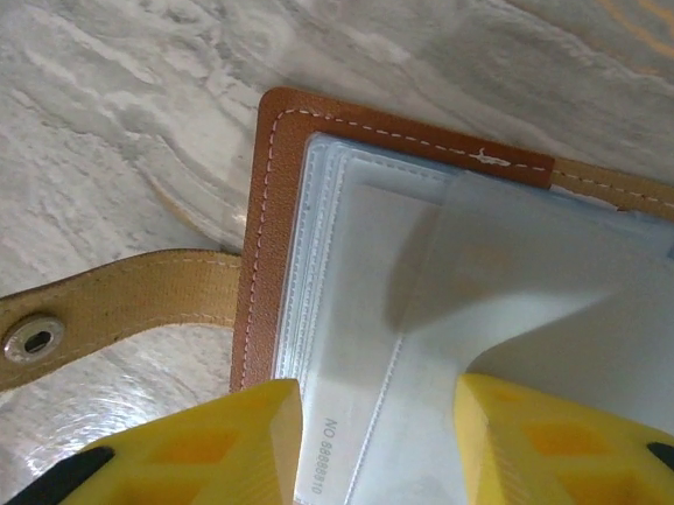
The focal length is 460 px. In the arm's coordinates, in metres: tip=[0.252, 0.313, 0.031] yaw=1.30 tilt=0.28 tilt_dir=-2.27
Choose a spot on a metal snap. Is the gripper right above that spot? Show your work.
Metal snap: at (33, 339)
Going straight down, the gripper lands at: (389, 372)
Offset right in the image ≈ -0.063 m
Offset up in the image ≈ 0.017 m
Image right, in the arm's axes = (cos(yaw), sin(yaw)) = (cos(1.30), sin(1.30)) = (0.267, 0.964)
Image up, in the arm's axes = (-sin(yaw), cos(yaw)) = (-0.964, 0.267)
Move = offset right * image right + offset up * image up = -0.063 * (0.267, 0.964) + 0.017 * (-0.964, 0.267) = (-0.033, -0.056) m
New position = tip + move = (0.252, 0.313) + (-0.033, -0.056) = (0.219, 0.257) m
Length of the move = sqrt((-0.033)^2 + (-0.056)^2) = 0.065 m
Lined up (within 0.02 m)? 0.065 >= 0.02, so no
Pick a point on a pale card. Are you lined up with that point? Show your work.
Pale card: at (338, 418)
Going straight down, the gripper lands at: (389, 372)
Offset right in the image ≈ -0.013 m
Offset up in the image ≈ -0.016 m
Image right, in the arm's axes = (cos(yaw), sin(yaw)) = (cos(1.30), sin(1.30)) = (0.267, 0.964)
Image up, in the arm's axes = (-sin(yaw), cos(yaw)) = (-0.964, 0.267)
Move = offset right * image right + offset up * image up = -0.013 * (0.267, 0.964) + (-0.016) * (-0.964, 0.267) = (0.012, -0.017) m
New position = tip + move = (0.252, 0.313) + (0.012, -0.017) = (0.264, 0.296) m
Length of the move = sqrt(0.012^2 + (-0.017)^2) = 0.021 m
Lined up (within 0.02 m)? 0.021 >= 0.02, so no
